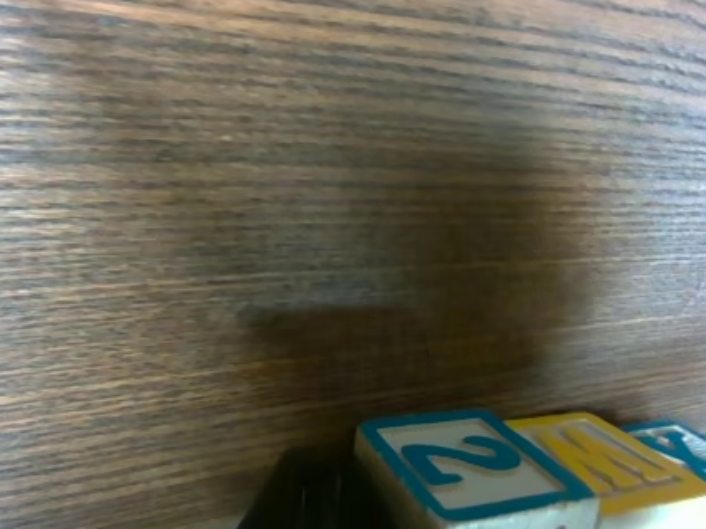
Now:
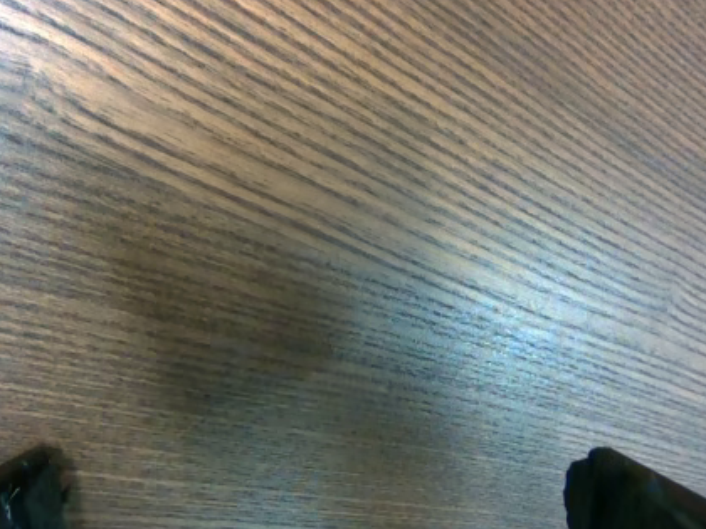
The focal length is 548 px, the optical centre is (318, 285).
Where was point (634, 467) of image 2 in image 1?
on the gripper
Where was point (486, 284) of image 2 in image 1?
out of view
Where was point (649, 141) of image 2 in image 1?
out of view
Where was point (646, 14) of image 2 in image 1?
out of view
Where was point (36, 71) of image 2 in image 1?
out of view
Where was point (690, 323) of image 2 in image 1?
out of view
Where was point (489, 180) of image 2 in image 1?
out of view
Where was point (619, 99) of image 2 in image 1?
out of view
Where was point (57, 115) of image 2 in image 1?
out of view
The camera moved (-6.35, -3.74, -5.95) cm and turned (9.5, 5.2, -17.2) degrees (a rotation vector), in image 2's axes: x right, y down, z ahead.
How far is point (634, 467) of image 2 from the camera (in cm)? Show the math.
In image 1: it moves with the camera, so can't triangulate
Depth ≈ 8.2 cm
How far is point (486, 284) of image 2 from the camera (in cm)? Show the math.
In image 1: out of view, so can't triangulate
Depth ≈ 12.6 cm
